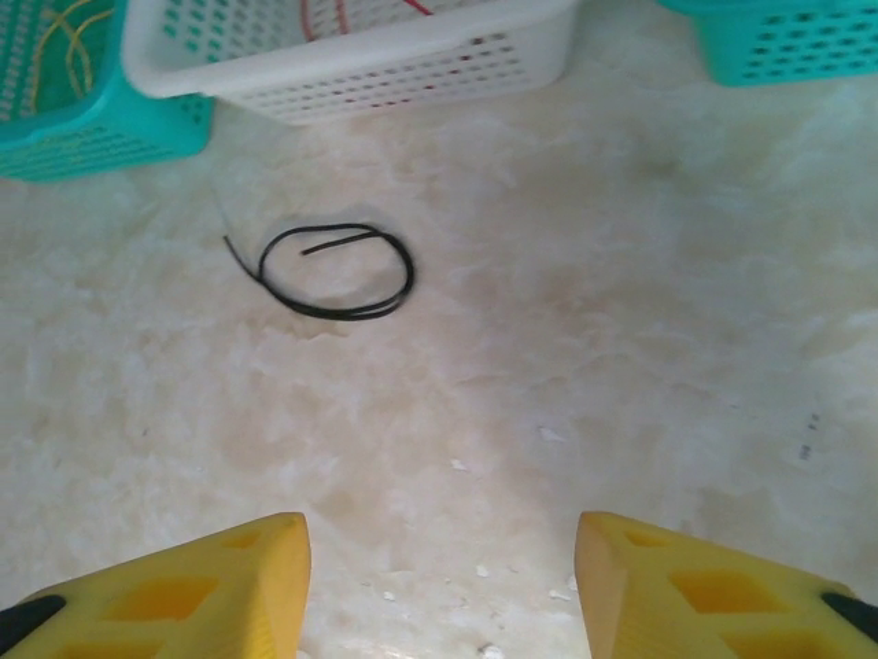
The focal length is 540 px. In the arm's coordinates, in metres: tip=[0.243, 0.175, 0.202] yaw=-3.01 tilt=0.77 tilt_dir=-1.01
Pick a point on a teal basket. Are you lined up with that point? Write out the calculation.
Teal basket: pixel (65, 131)
Spot straight below the gripper: (585, 488)
Offset right in the picture ≈ -0.265 m
Offset up in the picture ≈ 0.201 m
Picture right, in the arm's axes = (cos(yaw), sin(yaw)) = (cos(-3.01), sin(-3.01)) = (-0.991, -0.131)
Picture up, in the arm's axes = (-sin(yaw), cos(yaw)) = (0.131, -0.991)
Move = offset right × picture right + offset up × picture up = -0.265 × (-0.991, -0.131) + 0.201 × (0.131, -0.991) = (0.289, -0.164) m
New position = tip + move = (0.243, 0.175) + (0.289, -0.164) = (0.532, 0.011) m
Distance to move = √(0.289² + (-0.164)²) = 0.332 m
Lined up (within 0.02 m)? 0.332 ≥ 0.02, so no
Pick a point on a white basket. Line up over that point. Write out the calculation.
White basket: pixel (373, 55)
Spot straight below the gripper: (585, 488)
Offset right in the picture ≈ -0.064 m
Offset up in the picture ≈ 0.187 m
Picture right, in the arm's axes = (cos(yaw), sin(yaw)) = (cos(-3.01), sin(-3.01)) = (-0.991, -0.131)
Picture up, in the arm's axes = (-sin(yaw), cos(yaw)) = (0.131, -0.991)
Move = offset right × picture right + offset up × picture up = -0.064 × (-0.991, -0.131) + 0.187 × (0.131, -0.991) = (0.088, -0.177) m
New position = tip + move = (0.243, 0.175) + (0.088, -0.177) = (0.331, -0.002) m
Distance to move = √(0.088² + (-0.177)²) = 0.198 m
Lined up already (within 0.02 m)? 0.198 ≥ 0.02, so no
